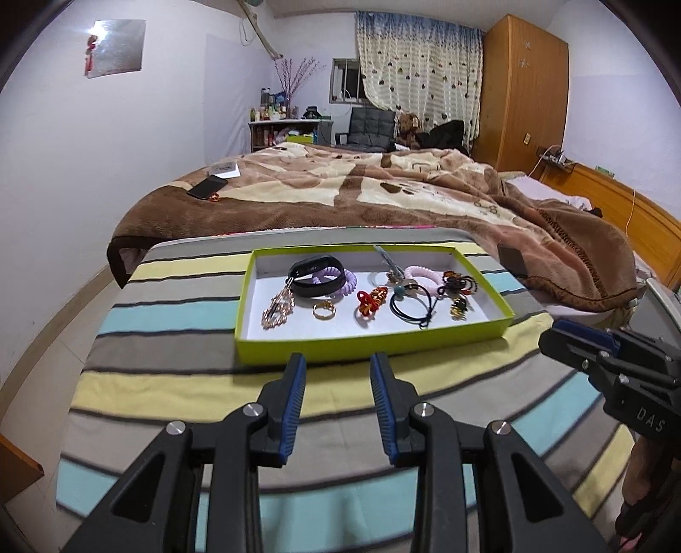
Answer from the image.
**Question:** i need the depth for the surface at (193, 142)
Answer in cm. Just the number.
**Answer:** 147.3

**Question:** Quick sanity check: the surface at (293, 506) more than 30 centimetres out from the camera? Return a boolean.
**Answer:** false

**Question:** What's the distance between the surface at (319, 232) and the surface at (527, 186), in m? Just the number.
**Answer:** 1.546

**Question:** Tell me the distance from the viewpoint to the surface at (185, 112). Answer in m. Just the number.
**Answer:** 1.266

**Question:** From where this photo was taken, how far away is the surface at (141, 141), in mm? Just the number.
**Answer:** 1018

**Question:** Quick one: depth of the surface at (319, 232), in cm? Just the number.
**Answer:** 41.4

